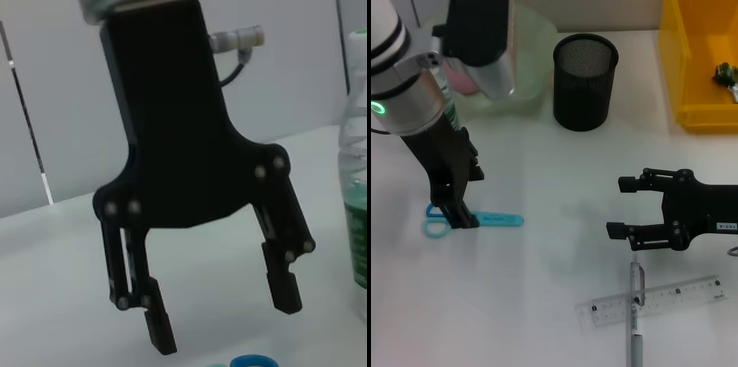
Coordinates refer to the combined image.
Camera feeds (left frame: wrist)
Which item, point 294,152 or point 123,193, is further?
point 294,152

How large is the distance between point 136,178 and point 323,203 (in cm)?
38.7

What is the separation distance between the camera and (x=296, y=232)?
12.98 inches

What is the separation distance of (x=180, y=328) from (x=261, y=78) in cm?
46.7

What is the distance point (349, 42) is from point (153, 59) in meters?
0.145

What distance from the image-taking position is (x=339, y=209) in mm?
634

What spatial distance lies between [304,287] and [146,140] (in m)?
0.250

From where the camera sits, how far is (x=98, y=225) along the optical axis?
0.720 m

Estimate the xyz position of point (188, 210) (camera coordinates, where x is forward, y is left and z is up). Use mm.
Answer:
(303, -2, -12)

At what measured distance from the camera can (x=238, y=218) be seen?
66.1cm

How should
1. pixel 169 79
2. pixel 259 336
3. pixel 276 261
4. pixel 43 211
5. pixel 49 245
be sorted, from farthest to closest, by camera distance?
pixel 43 211 > pixel 49 245 > pixel 259 336 > pixel 276 261 > pixel 169 79

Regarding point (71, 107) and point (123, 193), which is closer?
point (123, 193)

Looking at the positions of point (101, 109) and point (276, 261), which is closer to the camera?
point (276, 261)

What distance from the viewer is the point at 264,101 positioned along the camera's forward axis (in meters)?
0.885

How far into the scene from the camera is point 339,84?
0.908 metres

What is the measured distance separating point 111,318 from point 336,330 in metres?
0.166

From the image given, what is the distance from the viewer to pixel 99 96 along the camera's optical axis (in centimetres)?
82.7

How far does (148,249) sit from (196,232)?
0.160ft

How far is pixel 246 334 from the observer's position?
45.7 cm

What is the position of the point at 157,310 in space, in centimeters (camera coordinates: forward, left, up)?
(33.0, 1.2, -6.0)

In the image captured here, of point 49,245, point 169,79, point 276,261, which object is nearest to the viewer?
point 169,79

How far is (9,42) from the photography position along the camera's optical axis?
0.786m

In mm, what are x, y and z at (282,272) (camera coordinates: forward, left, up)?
(346, -49, -44)
